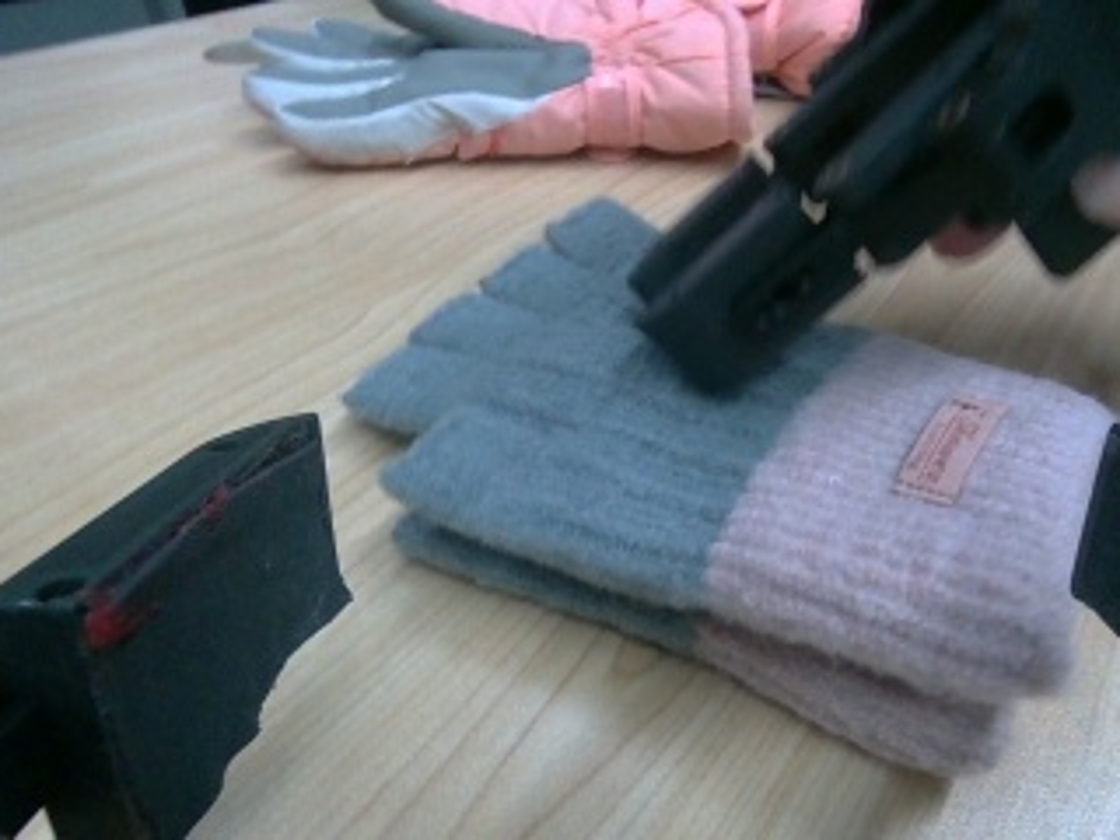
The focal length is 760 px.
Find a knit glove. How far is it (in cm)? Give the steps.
Pixel: (516, 78)
Edge pixels: (246, 82), (750, 82)
Apparent size = 750 - 246 = 504 px
True size ≈ 20.0 cm
Depth = focal length * true size / apparent size = 760 * 20.0 / 504 = 30.2 cm
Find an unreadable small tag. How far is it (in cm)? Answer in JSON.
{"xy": [957, 435], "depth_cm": 13.3}
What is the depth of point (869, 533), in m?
0.122
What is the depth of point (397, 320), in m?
0.223
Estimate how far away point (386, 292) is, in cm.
23.4
